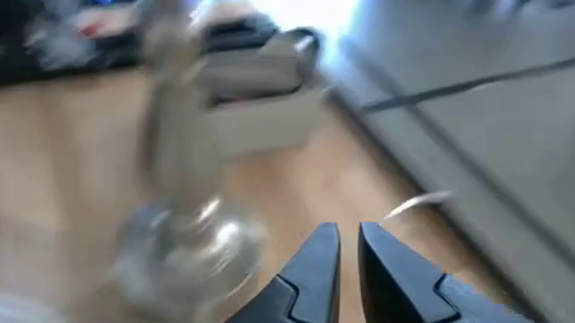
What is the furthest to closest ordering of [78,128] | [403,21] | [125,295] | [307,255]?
1. [403,21]
2. [78,128]
3. [125,295]
4. [307,255]

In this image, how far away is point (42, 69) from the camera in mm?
552

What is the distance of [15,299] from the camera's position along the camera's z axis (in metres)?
0.35

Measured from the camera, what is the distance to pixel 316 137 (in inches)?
21.39

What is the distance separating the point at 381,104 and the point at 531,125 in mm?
833

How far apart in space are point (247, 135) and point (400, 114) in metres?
1.74

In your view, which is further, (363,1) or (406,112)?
(363,1)

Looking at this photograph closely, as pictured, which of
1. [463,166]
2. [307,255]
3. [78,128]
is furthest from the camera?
[463,166]

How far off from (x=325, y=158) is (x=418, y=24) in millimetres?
2508

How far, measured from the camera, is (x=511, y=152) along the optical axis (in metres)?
1.98

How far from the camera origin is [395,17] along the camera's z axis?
2750 millimetres

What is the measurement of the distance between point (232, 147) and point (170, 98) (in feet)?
0.79

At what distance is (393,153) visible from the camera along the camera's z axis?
51.5 cm

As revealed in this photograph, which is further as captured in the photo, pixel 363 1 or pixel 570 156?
pixel 363 1

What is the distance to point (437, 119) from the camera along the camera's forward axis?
6.855ft

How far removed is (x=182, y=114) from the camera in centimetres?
25.2

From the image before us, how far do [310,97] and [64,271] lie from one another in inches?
11.59

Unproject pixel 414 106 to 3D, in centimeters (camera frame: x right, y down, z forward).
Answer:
(66.4, -28.5, 214.7)

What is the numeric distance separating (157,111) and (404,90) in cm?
207.4

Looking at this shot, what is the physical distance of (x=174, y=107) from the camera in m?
0.25

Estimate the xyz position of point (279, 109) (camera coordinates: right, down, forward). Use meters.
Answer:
(-0.008, -0.058, 0.468)

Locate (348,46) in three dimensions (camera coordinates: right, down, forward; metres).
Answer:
(0.355, -0.660, 2.413)
